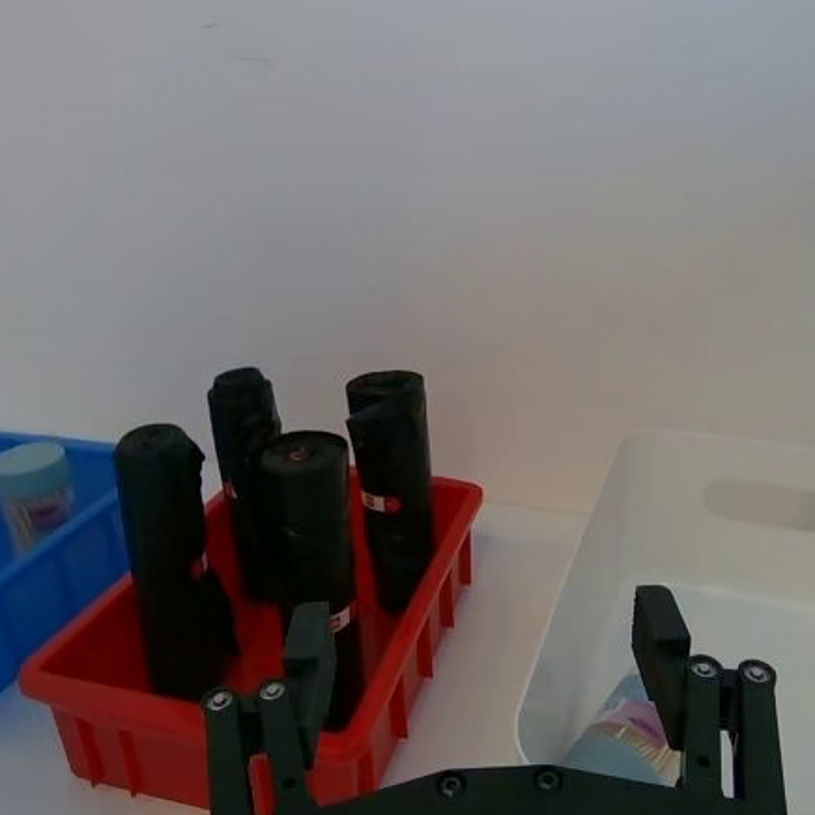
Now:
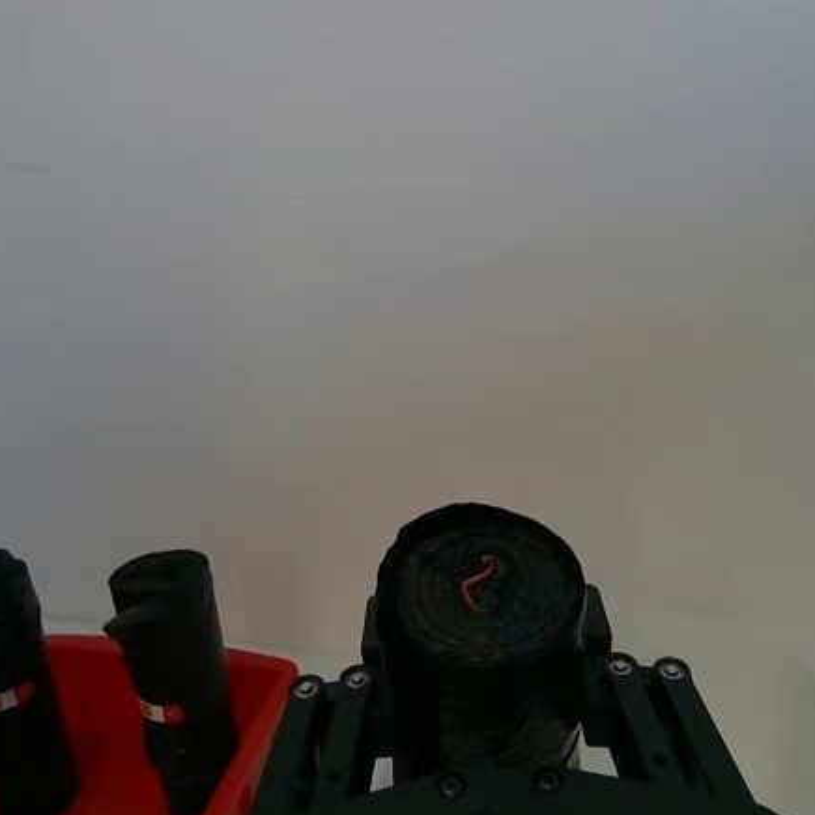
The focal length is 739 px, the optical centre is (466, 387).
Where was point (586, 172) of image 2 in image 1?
[758, 45]
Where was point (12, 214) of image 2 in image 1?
[236, 102]
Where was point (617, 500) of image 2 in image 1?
[768, 358]
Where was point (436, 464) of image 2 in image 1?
[600, 324]
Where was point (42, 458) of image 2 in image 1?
[249, 322]
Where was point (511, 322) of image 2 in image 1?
[678, 190]
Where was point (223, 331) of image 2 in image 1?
[414, 204]
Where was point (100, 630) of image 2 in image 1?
hidden
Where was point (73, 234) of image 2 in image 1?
[288, 119]
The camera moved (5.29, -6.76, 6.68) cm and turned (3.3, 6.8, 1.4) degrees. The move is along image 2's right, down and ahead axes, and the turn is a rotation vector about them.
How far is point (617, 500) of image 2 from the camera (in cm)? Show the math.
In image 1: (768, 358)
Lens distortion: small
Corrected for the turn = (768, 358) rotated by (-3.3, -6.8, -1.4) degrees = (669, 395)
Parallax in y = 395 - 500 = -105 px
Pixels from centre = 395 - 387 = 8 px
Depth = (focal length · move down - pixels from centre · move ahead) / parallax = (739 · (-6.76) - 8 · 6.68) / (-105) = (-4995.64 - 53.44) / (-105) = -5049.08 / (-105) = 48.1 cm
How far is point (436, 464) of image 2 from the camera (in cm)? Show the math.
In image 1: (600, 324)
Lens distortion: small
Corrected for the turn = (600, 324) rotated by (-3.3, -6.8, -1.4) degrees = (510, 365)
Parallax in y = 365 - 464 = -99 px
Pixels from centre = 365 - 387 = -22 px
Depth = (focal length · move down - pixels from centre · move ahead) / parallax = (739 · (-6.76) - (-22) · 6.68) / (-99) = (-4995.64 - (-146.96)) / (-99) = -4848.68 / (-99) = 49.0 cm
